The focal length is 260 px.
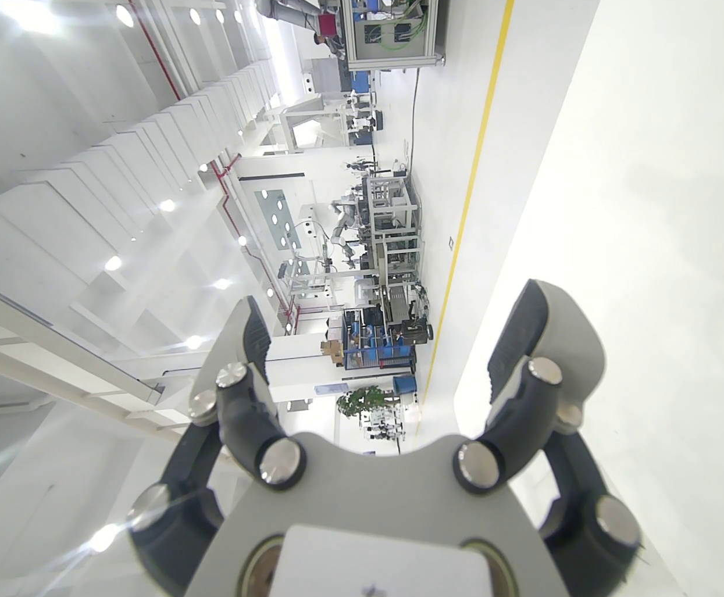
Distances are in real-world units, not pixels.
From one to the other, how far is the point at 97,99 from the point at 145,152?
1.44m

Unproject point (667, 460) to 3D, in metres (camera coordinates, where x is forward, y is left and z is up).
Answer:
(0.202, -0.251, -0.132)

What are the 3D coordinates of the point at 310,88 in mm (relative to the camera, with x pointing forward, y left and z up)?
(8130, 1643, 6899)

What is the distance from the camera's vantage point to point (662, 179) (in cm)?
17.5

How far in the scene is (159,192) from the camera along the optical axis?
17.333 feet

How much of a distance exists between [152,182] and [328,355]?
5102 mm

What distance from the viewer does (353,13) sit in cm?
206.4

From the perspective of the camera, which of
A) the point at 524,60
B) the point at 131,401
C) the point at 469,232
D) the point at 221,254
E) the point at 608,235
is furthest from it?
the point at 221,254

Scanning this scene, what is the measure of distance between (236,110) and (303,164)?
7.120 ft

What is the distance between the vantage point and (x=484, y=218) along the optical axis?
1878 mm

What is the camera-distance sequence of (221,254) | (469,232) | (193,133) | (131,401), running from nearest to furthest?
(469,232) < (131,401) < (193,133) < (221,254)

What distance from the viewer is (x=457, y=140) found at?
219.8cm

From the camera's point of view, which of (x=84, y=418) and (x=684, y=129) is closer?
(x=684, y=129)

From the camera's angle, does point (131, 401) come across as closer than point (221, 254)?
Yes

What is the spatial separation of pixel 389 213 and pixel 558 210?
430.6cm

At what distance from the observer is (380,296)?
4.95 m

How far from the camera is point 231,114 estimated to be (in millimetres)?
7137

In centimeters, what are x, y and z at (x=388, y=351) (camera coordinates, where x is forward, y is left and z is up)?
(615.2, -65.1, -122.1)

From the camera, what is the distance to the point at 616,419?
9.74 inches

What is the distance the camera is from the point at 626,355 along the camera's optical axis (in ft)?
0.74

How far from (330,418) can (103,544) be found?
4907mm

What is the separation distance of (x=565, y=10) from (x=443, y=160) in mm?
1726

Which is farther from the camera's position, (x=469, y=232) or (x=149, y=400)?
(x=149, y=400)
